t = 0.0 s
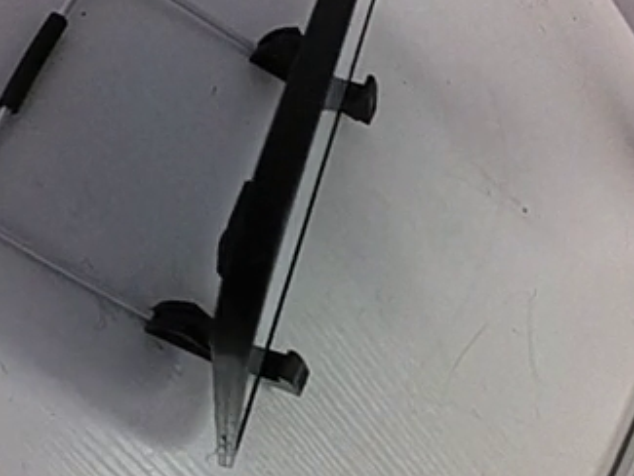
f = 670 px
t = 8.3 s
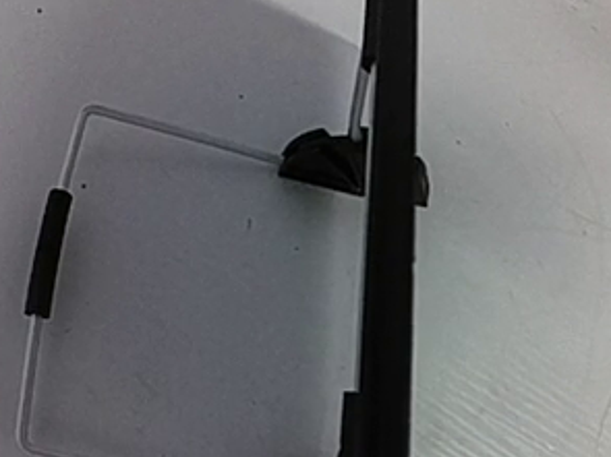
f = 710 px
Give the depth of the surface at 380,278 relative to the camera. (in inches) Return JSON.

{"answer_in": 3}

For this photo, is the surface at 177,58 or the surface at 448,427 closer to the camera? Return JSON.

{"answer": "surface at 448,427"}

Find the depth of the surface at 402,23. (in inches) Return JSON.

{"answer_in": 4}

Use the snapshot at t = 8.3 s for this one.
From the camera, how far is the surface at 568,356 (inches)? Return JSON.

{"answer_in": 13}

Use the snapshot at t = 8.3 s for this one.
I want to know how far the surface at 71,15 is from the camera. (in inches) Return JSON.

{"answer_in": 14}

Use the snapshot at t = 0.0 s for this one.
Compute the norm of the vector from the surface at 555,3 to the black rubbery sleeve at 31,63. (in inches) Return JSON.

{"answer_in": 18}

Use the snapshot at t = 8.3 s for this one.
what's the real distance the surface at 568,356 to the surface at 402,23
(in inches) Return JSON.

{"answer_in": 11}

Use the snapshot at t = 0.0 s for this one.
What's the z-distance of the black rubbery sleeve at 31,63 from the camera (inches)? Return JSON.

{"answer_in": 11}

